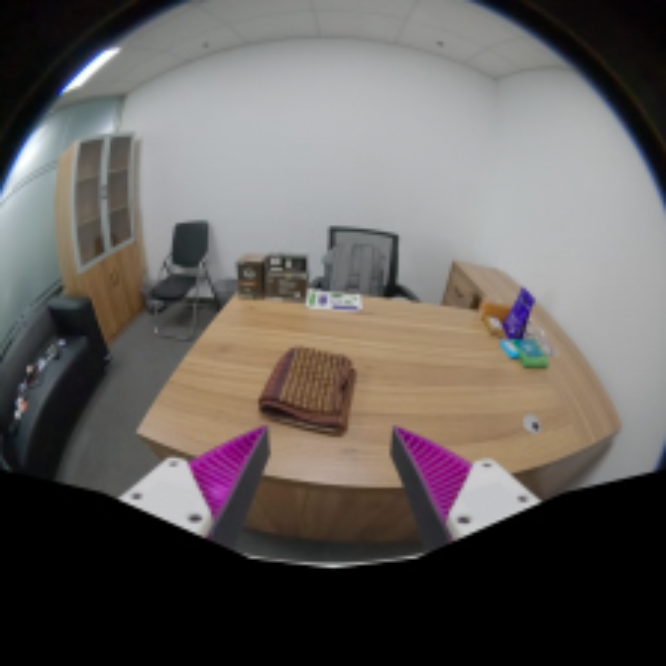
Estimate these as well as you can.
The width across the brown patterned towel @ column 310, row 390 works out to 0.17 m.
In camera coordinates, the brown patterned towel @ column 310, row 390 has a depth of 0.53 m.
